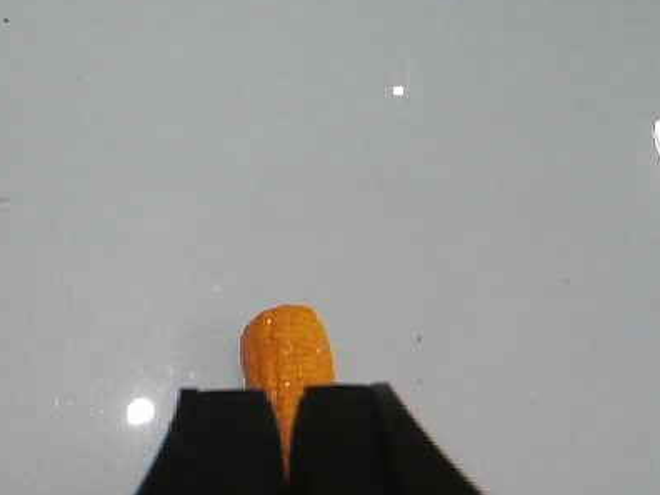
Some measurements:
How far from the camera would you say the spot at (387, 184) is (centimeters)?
~52.4 cm
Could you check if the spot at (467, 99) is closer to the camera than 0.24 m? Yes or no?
No
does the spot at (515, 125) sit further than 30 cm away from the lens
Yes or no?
Yes
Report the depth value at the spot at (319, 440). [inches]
~4.1 in
